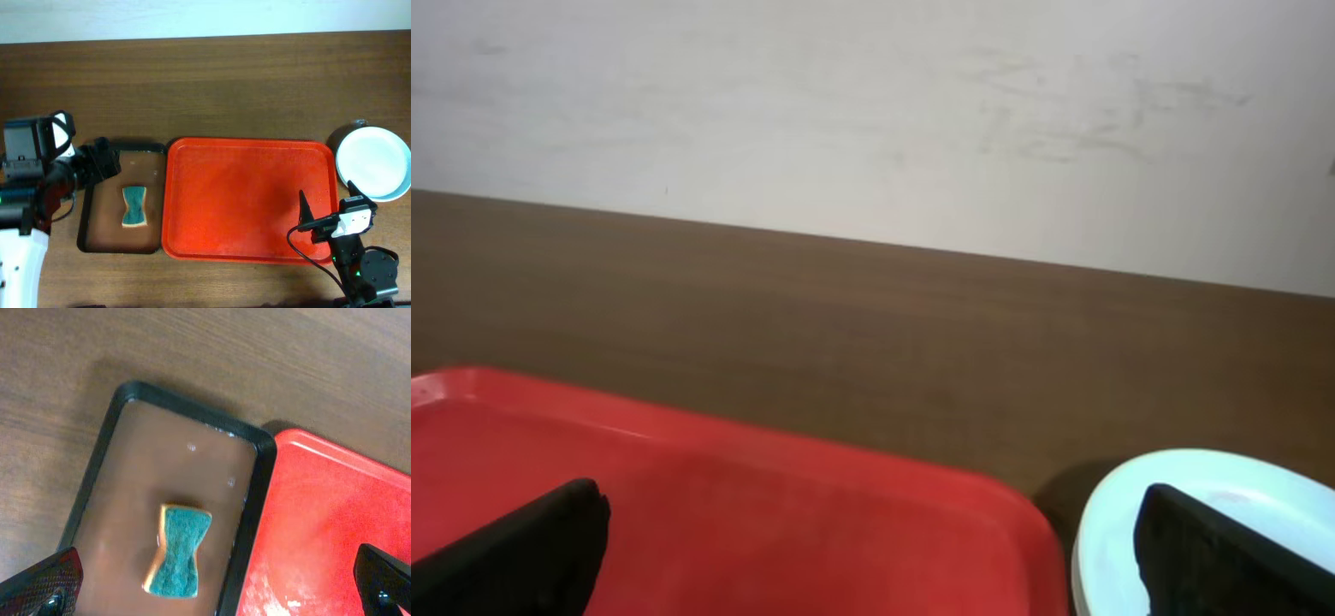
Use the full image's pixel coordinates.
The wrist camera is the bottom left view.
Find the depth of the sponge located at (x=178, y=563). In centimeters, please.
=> 28.4
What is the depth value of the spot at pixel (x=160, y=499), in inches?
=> 12.3
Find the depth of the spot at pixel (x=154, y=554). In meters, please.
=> 0.305
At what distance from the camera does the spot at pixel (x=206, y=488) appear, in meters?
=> 0.328
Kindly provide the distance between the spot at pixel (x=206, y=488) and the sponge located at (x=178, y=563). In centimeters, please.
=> 8.9
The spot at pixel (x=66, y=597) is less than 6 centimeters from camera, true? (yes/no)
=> no
